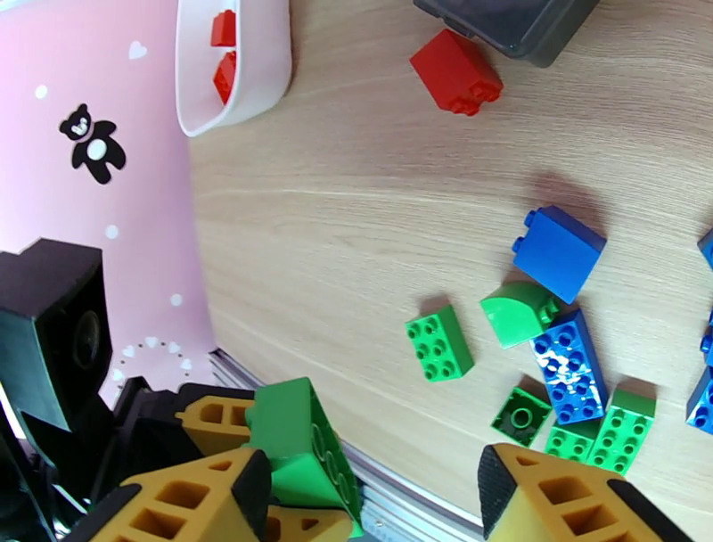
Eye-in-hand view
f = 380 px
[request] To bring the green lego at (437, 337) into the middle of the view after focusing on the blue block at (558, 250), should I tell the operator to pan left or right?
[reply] Left.
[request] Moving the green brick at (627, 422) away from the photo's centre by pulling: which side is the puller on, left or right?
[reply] Right.
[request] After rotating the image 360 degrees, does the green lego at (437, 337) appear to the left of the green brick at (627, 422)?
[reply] Yes.
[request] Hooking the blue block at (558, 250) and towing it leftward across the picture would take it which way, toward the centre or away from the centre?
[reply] Toward the centre.
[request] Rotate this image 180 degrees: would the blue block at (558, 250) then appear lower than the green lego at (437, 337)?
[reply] Yes.
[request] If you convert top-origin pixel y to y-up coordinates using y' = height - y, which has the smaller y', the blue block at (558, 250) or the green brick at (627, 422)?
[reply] The green brick.
